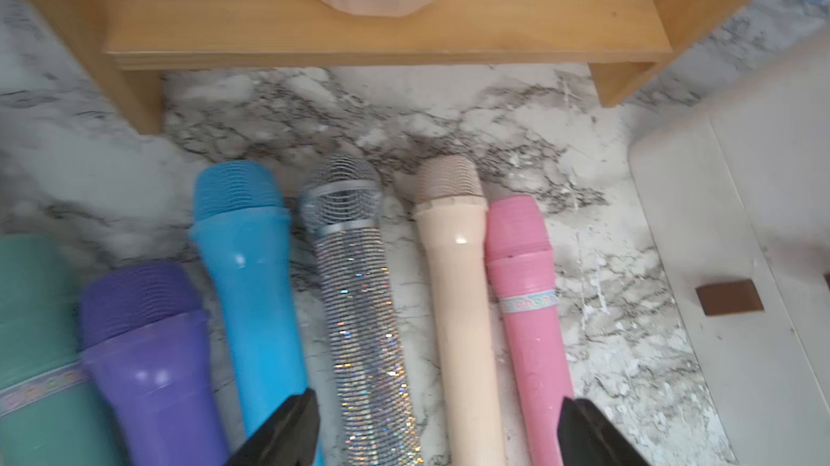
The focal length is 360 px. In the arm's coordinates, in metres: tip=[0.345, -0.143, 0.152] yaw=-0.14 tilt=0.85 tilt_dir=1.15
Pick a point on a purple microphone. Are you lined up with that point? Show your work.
Purple microphone: at (151, 370)
Spot straight below the gripper: (377, 379)
Offset right in the image ≈ -0.101 m
Offset up in the image ≈ 0.006 m
Image right, in the arm's axes = (cos(yaw), sin(yaw)) = (cos(-0.14), sin(-0.14)) = (0.990, -0.140)
Image up, in the arm's axes = (-sin(yaw), cos(yaw)) = (0.140, 0.990)
Move = offset right × image right + offset up × image up = -0.101 × (0.990, -0.140) + 0.006 × (0.140, 0.990) = (-0.099, 0.020) m
Target = tip + move = (0.345, -0.143) + (-0.099, 0.020) = (0.246, -0.123) m
Distance to move = √((-0.099)² + 0.020²) = 0.101 m
Lined up (within 0.02 m)? 0.101 ≥ 0.02, so no
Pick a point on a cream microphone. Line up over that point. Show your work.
Cream microphone: at (460, 298)
Spot straight below the gripper: (377, 379)
Offset right in the image ≈ 0.049 m
Offset up in the image ≈ 0.040 m
Image right, in the arm's axes = (cos(yaw), sin(yaw)) = (cos(-0.14), sin(-0.14)) = (0.990, -0.140)
Image up, in the arm's axes = (-sin(yaw), cos(yaw)) = (0.140, 0.990)
Move = offset right × image right + offset up × image up = 0.049 × (0.990, -0.140) + 0.040 × (0.140, 0.990) = (0.054, 0.033) m
Target = tip + move = (0.345, -0.143) + (0.054, 0.033) = (0.399, -0.110) m
Distance to move = √(0.054² + 0.033²) = 0.063 m
Lined up to begin with (within 0.02 m)? 0.063 ≥ 0.02, so no
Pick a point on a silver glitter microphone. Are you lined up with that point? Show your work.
Silver glitter microphone: at (363, 326)
Spot straight below the gripper: (377, 379)
Offset right in the image ≈ -0.010 m
Offset up in the image ≈ 0.025 m
Image right, in the arm's axes = (cos(yaw), sin(yaw)) = (cos(-0.14), sin(-0.14)) = (0.990, -0.140)
Image up, in the arm's axes = (-sin(yaw), cos(yaw)) = (0.140, 0.990)
Move = offset right × image right + offset up × image up = -0.010 × (0.990, -0.140) + 0.025 × (0.140, 0.990) = (-0.006, 0.026) m
Target = tip + move = (0.345, -0.143) + (-0.006, 0.026) = (0.339, -0.117) m
Distance to move = √((-0.006)² + 0.026²) = 0.027 m
Lined up (within 0.02 m)? 0.027 ≥ 0.02, so no
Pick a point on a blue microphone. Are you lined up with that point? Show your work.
Blue microphone: at (251, 298)
Spot straight below the gripper: (377, 379)
Offset right in the image ≈ -0.067 m
Offset up in the image ≈ 0.037 m
Image right, in the arm's axes = (cos(yaw), sin(yaw)) = (cos(-0.14), sin(-0.14)) = (0.990, -0.140)
Image up, in the arm's axes = (-sin(yaw), cos(yaw)) = (0.140, 0.990)
Move = offset right × image right + offset up × image up = -0.067 × (0.990, -0.140) + 0.037 × (0.140, 0.990) = (-0.061, 0.046) m
Target = tip + move = (0.345, -0.143) + (-0.061, 0.046) = (0.284, -0.097) m
Distance to move = √((-0.061)² + 0.046²) = 0.076 m
Lined up (within 0.02 m)? 0.076 ≥ 0.02, so no
